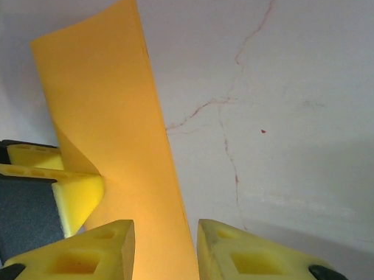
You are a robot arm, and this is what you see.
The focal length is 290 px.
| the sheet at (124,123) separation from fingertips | 8.8 cm |
